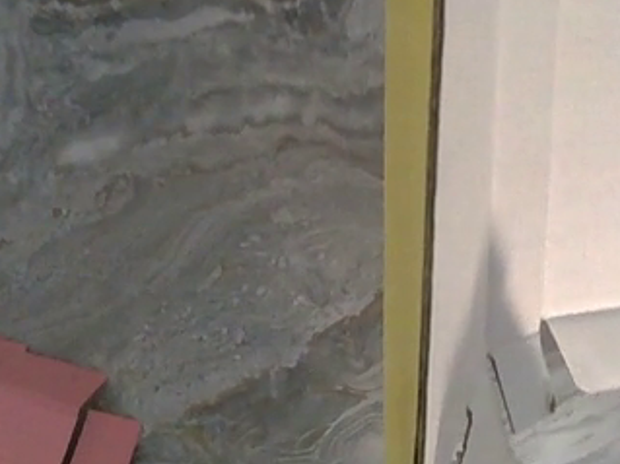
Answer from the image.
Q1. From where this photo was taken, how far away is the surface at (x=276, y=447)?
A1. approx. 33.7 centimeters

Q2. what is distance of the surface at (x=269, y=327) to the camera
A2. approx. 34.6 centimeters

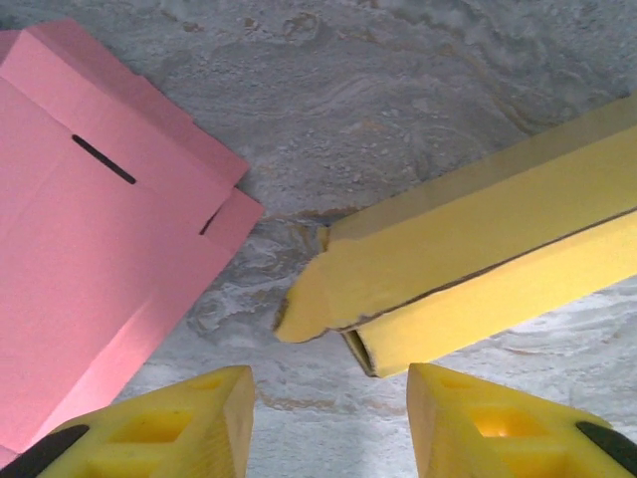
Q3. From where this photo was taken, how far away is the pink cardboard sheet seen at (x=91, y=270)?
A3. approx. 22.7 centimeters

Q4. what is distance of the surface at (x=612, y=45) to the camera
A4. approx. 22.9 centimeters

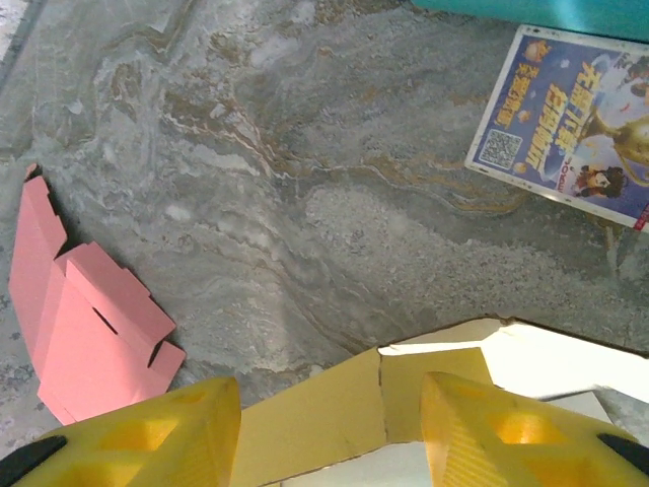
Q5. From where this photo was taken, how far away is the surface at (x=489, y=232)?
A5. approx. 19.6 centimeters

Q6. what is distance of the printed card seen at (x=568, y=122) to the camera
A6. approx. 15.3 centimeters

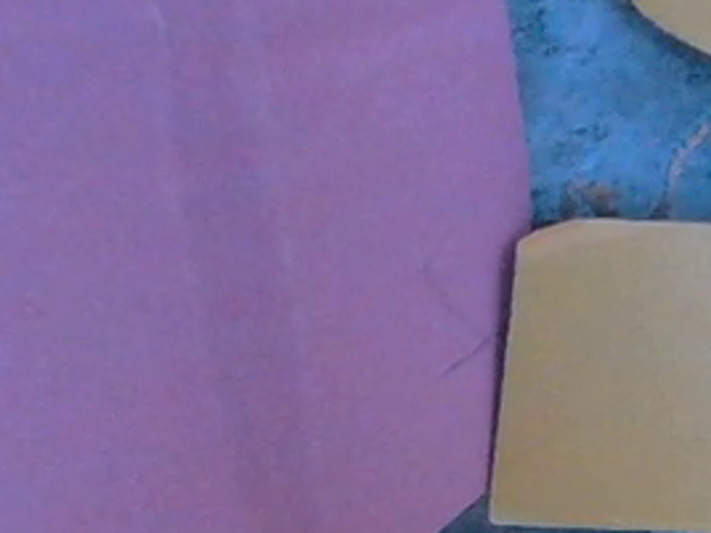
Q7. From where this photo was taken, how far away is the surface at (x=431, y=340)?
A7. approx. 7.3 centimeters

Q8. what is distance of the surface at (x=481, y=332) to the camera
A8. approx. 7.4 centimeters

